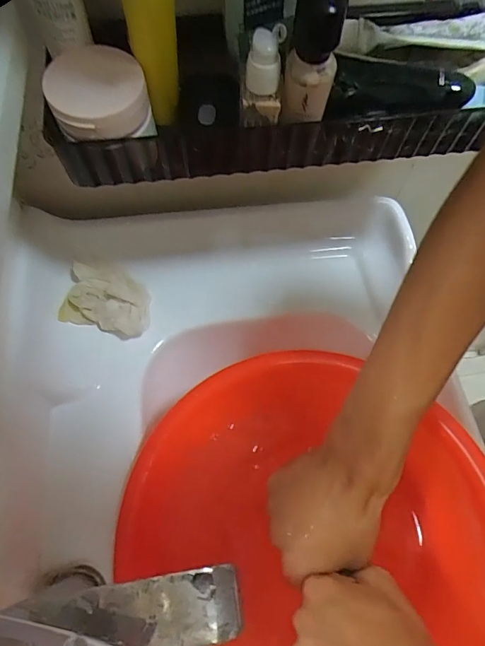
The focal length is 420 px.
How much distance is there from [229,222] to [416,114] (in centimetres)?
24.9

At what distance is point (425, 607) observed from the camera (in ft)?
1.191

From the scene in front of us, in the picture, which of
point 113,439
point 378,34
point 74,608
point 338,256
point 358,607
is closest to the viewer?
point 74,608

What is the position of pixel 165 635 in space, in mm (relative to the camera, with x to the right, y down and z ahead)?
(-46, 187, 252)

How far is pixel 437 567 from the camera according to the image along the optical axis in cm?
36.8

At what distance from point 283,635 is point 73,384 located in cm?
31.8

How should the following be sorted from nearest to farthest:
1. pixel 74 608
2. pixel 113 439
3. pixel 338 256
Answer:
pixel 74 608 < pixel 113 439 < pixel 338 256

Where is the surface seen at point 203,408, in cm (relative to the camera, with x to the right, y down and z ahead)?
(-4.1, 8.8, 43.5)

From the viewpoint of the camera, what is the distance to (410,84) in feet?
1.078

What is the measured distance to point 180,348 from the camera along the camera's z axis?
19.55 inches

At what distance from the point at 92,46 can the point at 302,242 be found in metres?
0.325

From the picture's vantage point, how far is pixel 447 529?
0.370 metres

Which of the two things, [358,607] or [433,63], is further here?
[433,63]

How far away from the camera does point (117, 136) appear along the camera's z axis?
297 millimetres

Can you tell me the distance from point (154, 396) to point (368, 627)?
307 mm

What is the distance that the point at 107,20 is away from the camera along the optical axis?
0.327 meters

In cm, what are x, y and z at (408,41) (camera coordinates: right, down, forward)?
(13.3, -22.7, 33.9)

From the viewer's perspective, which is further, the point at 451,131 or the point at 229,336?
the point at 229,336

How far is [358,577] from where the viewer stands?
318 millimetres

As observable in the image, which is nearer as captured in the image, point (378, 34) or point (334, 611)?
point (334, 611)

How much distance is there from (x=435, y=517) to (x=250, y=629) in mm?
197

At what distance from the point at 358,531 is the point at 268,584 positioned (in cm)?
14.8

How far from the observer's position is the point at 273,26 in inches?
12.80
